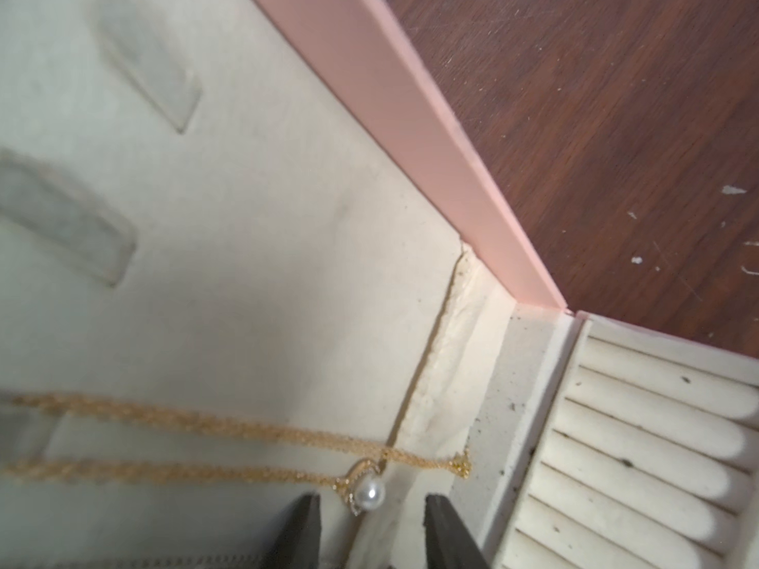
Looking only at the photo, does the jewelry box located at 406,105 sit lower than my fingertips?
no
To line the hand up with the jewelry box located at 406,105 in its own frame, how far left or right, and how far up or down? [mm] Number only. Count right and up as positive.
8, 89
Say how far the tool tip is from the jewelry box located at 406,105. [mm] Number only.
91
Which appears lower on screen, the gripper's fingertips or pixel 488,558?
pixel 488,558
